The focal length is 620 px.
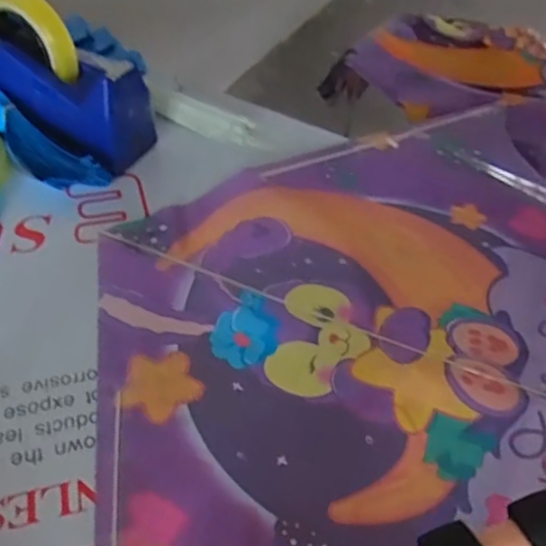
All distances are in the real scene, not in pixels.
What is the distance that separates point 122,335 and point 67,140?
9.44 inches

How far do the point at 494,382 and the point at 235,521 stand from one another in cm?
22.7

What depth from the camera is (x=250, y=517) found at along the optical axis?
1.304 feet

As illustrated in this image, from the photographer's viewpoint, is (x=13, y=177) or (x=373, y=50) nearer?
(x=13, y=177)

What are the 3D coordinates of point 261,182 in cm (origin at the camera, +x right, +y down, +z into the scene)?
(-1.1, -8.8, 61.8)

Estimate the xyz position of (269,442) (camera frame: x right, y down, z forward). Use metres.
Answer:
(-0.002, 0.121, 0.438)

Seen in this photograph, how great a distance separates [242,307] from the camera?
1.684ft

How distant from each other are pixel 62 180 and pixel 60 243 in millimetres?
72

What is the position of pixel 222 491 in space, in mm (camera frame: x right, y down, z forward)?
(-34, 146, 409)

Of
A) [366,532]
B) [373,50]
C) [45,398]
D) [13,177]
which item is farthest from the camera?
[373,50]

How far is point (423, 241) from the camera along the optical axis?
1.952 feet

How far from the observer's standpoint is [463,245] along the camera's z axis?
59.5cm

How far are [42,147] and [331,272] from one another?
0.298 metres

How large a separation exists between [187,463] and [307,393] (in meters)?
0.104

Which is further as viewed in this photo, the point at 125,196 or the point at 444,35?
the point at 444,35

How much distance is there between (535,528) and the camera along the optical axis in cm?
25.6

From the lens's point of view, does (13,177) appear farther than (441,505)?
Yes

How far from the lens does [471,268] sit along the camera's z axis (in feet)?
1.877

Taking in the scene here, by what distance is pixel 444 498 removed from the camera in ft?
1.359

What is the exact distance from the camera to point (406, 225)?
1.986 ft

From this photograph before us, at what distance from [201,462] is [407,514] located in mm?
143

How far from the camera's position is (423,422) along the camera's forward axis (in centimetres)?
45.4

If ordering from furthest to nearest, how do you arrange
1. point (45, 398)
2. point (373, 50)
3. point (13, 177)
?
point (373, 50) > point (13, 177) > point (45, 398)
